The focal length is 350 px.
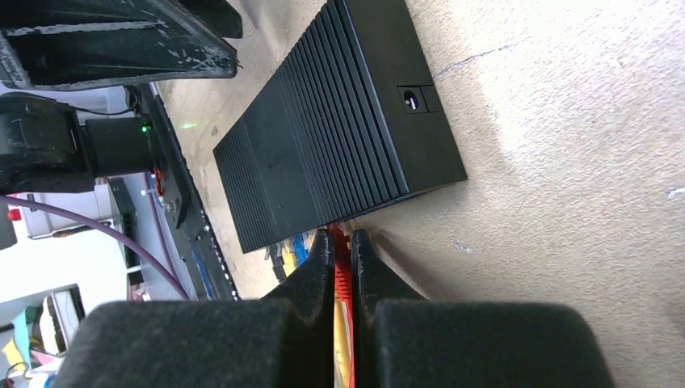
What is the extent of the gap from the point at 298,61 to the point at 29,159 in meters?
0.310

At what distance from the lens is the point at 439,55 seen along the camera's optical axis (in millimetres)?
112

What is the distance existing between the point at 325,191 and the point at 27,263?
8.396 feet

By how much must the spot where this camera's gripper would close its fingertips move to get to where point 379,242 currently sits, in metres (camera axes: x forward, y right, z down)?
(0.005, 0.015, -0.007)

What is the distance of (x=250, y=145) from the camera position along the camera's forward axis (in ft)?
0.561

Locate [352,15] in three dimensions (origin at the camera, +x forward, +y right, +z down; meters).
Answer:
(0.103, 0.001, -0.054)

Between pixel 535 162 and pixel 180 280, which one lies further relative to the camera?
pixel 180 280

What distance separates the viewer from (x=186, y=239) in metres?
0.391

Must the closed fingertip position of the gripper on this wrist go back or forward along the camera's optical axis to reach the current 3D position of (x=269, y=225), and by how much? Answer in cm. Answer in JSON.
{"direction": "forward", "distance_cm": 2.3}

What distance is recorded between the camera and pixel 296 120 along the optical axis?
0.445ft

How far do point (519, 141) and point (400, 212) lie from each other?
54 millimetres

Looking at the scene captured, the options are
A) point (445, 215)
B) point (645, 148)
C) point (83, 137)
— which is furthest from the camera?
point (83, 137)

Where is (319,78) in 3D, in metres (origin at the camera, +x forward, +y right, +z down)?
(0.120, -0.010, -0.041)

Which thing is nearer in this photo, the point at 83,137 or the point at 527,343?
the point at 527,343

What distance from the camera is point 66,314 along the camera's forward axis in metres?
2.011

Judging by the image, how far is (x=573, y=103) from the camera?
3.41 inches

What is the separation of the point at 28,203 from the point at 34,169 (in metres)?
0.043

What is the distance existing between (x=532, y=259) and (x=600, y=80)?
1.99 inches

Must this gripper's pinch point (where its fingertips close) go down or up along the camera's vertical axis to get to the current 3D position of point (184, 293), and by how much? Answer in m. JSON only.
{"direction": "down", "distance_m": 0.076}

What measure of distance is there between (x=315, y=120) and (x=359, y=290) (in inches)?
2.63

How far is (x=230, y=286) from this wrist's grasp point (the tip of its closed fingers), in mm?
208

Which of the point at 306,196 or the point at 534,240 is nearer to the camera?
the point at 534,240

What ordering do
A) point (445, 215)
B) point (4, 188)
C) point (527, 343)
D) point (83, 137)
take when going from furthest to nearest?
1. point (83, 137)
2. point (4, 188)
3. point (445, 215)
4. point (527, 343)

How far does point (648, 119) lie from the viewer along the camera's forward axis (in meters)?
0.076

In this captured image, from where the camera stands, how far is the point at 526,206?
10.1 cm

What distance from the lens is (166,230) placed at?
1.535 feet

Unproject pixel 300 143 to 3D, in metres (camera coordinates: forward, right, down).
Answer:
(0.136, -0.019, -0.021)
